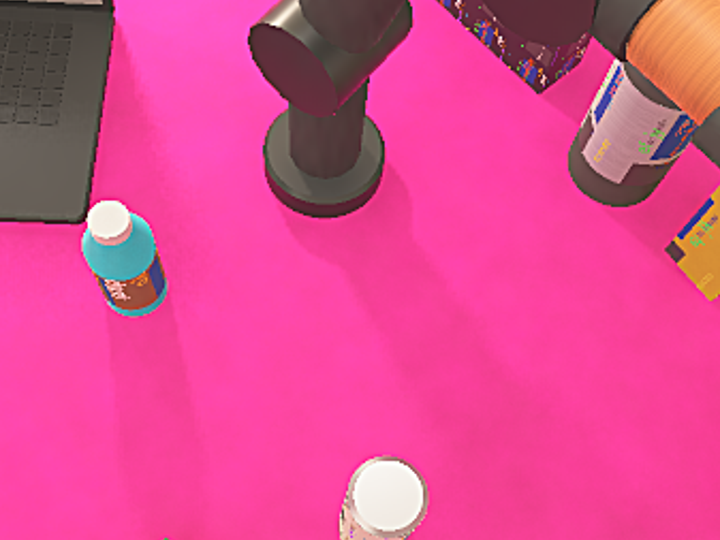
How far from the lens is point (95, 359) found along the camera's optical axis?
0.751 m

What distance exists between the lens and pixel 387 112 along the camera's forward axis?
86.9 cm

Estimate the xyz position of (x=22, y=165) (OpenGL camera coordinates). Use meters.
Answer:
(-0.294, 0.091, -0.806)

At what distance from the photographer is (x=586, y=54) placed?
0.912m

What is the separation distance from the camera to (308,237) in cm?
80.9

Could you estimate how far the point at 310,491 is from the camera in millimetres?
718

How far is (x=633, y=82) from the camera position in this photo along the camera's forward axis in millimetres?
706

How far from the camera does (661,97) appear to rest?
69.5 centimetres

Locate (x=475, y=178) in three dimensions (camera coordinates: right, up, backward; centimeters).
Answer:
(10.6, 8.4, -84.5)

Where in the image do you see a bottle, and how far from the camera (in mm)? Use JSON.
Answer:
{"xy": [124, 259], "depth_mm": 683}

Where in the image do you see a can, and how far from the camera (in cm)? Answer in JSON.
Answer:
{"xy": [381, 506], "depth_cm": 58.4}

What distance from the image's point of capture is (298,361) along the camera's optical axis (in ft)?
2.498
